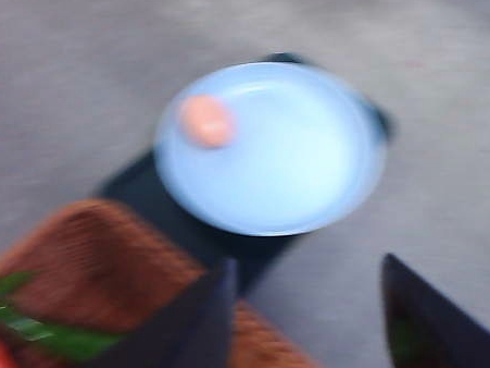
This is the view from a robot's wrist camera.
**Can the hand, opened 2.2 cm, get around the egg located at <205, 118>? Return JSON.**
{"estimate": false}

